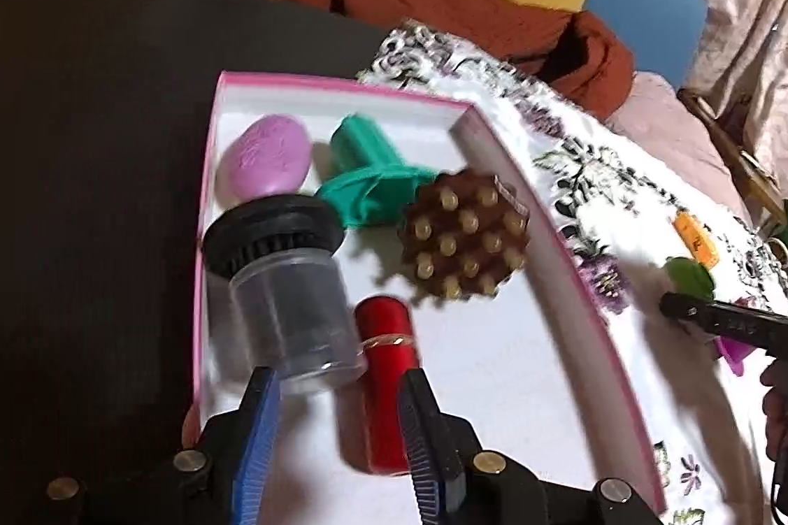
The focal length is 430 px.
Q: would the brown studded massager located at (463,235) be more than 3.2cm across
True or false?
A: true
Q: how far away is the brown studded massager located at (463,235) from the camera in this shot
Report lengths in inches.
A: 7.4in.
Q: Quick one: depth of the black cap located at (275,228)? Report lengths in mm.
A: The black cap located at (275,228) sits about 158mm away.
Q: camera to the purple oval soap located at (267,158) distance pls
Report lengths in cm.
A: About 21.4cm from the camera.
